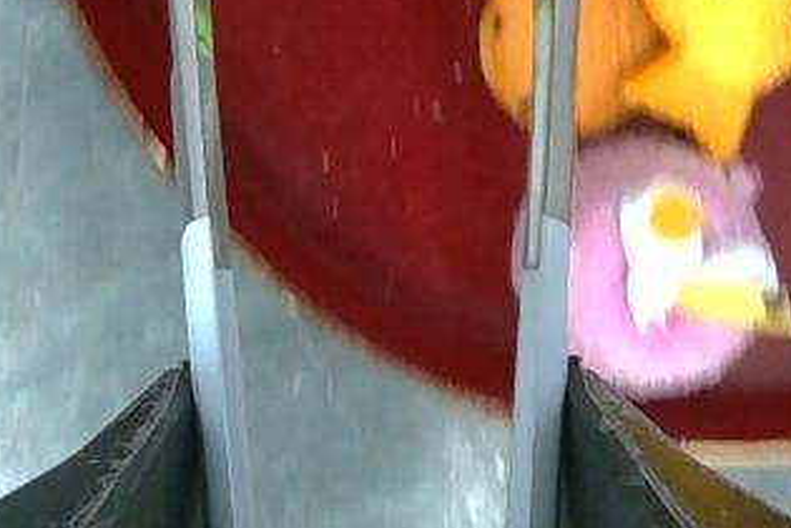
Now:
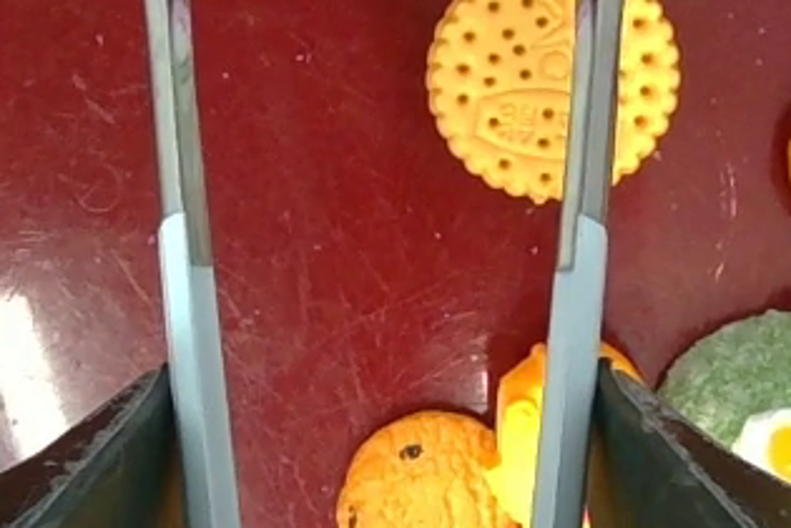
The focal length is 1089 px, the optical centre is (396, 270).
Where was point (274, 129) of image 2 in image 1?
out of view
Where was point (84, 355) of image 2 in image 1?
out of view
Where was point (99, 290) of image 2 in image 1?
out of view
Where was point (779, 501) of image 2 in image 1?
on the gripper
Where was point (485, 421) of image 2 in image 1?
out of view
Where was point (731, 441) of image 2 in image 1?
out of view
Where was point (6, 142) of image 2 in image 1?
out of view
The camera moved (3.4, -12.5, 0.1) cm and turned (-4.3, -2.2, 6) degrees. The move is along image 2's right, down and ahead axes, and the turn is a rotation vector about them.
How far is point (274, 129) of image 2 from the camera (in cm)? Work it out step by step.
Same point in image 1: out of view, so can't triangulate
Depth ≈ 22.3 cm
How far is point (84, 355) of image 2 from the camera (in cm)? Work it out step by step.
Same point in image 1: out of view, so can't triangulate
Depth ≈ 23.1 cm
